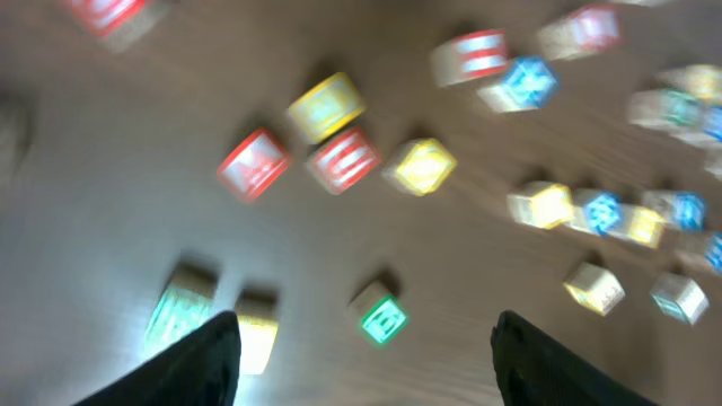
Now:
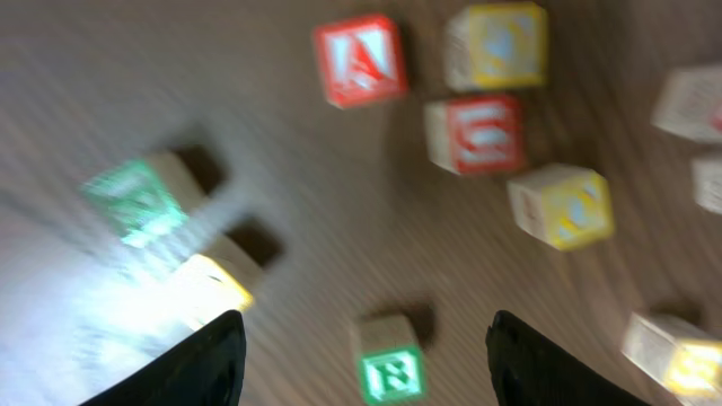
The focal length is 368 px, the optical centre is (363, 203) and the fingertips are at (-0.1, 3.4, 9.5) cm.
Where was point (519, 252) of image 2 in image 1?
[417, 206]
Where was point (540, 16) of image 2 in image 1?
[342, 78]
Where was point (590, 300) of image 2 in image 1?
[477, 203]
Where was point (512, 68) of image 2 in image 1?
[343, 113]
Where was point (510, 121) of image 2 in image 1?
[360, 139]
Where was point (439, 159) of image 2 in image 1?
[331, 190]
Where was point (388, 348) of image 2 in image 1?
[374, 305]
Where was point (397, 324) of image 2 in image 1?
[374, 287]
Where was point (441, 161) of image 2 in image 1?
[332, 190]
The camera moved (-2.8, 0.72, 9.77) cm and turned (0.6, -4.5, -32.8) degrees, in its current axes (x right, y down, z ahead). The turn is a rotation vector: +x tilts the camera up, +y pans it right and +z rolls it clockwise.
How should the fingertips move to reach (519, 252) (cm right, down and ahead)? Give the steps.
Same point in image 1: (417, 206)
Lens distortion: small
Without the rotation = (417, 206) rotated by (-0.6, 4.5, 32.8) degrees = (434, 247)
Parallax in x = 434 − 519 = -85 px
Pixels from centre = 434 − 363 = 71 px
Depth = (focal length × move right − pixels from centre × move ahead) / parallax = (368 × (-2.8) − 71 × 9.77) / (-85) = (-1030.4 − 693.67) / (-85) = -1724.07 / (-85) = 20.3 cm
Right of the camera = (x − centre x) × depth / focal length = (519 − 363) × 20.3 / 368 = 8.6 cm
Down from the camera = (y − centre y) × depth / focal length = (252 − 203) × 20.3 / 368 = 2.7 cm
From the fingertips = (right, down, depth) − fingertips = (8.6, 2.7, 20.3) − (-0.1, 3.4, 9.5) = (8.7, -0.7, 10.8) cm
Would the fingertips close on that exact spot? no
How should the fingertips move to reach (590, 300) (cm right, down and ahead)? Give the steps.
Same point in image 1: (477, 203)
Lens distortion: small
Without the rotation = (477, 203) rotated by (-0.6, 4.5, 32.8) degrees = (488, 278)
Parallax in x = 488 − 590 = -102 px
Pixels from centre = 488 − 363 = 125 px
Depth = (focal length × move right − pixels from centre × move ahead) / parallax = (368 × (-2.8) − 125 × 9.77) / (-102) = (-1030.4 − 1221.25) / (-102) = -2251.65 / (-102) = 22.1 cm
Right of the camera ≈ 13.8 cm
Down from the camera ≈ 5.9 cm
From the fingertips = (right, down, depth) − fingertips = (13.8, 5.9, 22.1) − (-0.1, 3.4, 9.5) = (13.9, 2.5, 12.6) cm
Would the fingertips close on that exact spot? no
